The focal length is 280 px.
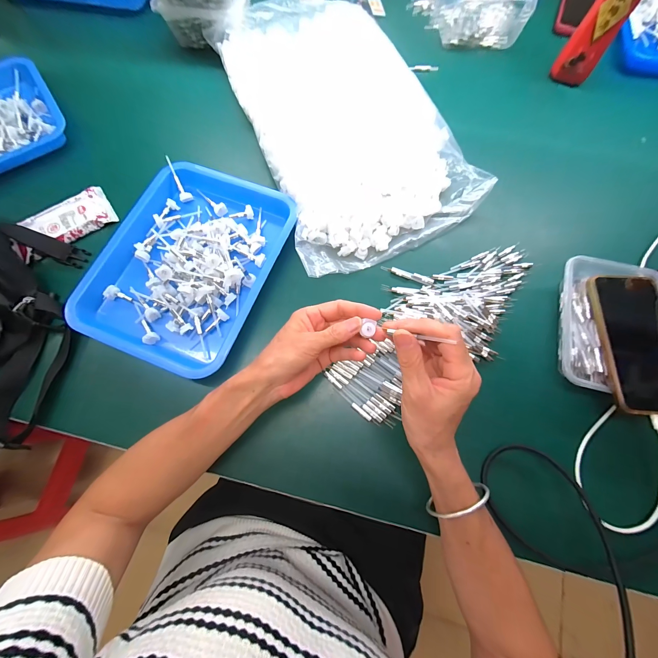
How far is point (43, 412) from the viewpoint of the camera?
0.349 metres

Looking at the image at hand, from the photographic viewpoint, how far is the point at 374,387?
0.354 m

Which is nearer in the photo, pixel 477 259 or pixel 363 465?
pixel 363 465

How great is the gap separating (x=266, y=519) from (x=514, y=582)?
31.5 cm

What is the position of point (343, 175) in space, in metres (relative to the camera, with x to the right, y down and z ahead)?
(0.023, -0.238, 0.441)

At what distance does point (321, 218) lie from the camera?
407 millimetres

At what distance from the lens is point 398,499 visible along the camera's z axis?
31.5 centimetres

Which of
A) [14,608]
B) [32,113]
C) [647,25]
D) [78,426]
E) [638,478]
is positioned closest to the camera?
[14,608]

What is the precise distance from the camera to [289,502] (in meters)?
0.427

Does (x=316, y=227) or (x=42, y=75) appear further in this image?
(x=42, y=75)

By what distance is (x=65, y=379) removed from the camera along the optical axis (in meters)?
0.360

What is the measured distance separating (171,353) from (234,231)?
190 millimetres

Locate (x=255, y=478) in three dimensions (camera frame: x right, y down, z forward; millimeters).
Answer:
(-85, 172, 328)

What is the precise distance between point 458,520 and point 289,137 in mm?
552

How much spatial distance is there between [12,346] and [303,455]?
0.394 meters

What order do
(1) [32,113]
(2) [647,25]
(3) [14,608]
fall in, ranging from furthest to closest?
(2) [647,25], (1) [32,113], (3) [14,608]

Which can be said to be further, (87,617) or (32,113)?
(32,113)

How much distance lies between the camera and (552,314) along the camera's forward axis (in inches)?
15.30

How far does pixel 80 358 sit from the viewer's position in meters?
0.371

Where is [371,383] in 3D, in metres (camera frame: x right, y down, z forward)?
(0.053, 0.068, 0.356)

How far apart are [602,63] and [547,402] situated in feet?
2.240

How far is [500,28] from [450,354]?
707 mm

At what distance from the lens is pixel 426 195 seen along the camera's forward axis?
0.424 m
